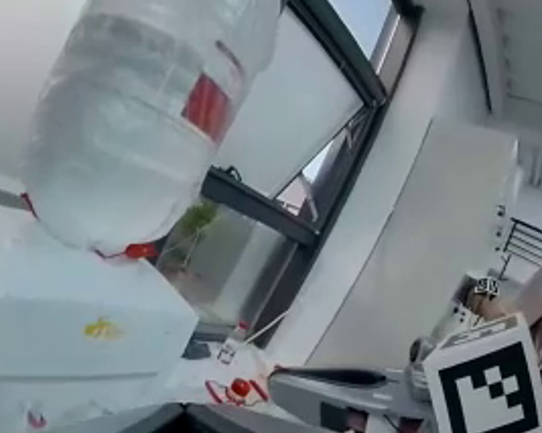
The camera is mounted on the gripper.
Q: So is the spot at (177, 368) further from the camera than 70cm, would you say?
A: yes
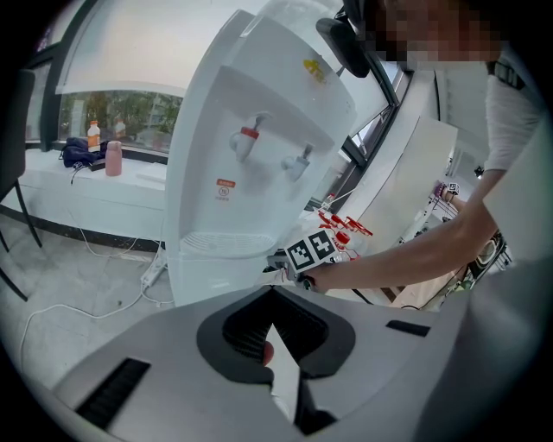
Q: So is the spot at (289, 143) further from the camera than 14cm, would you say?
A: yes
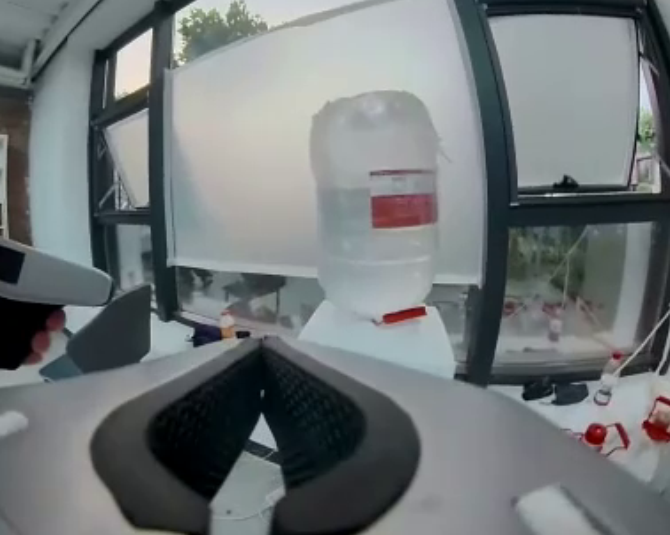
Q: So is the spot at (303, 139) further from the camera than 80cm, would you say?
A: yes
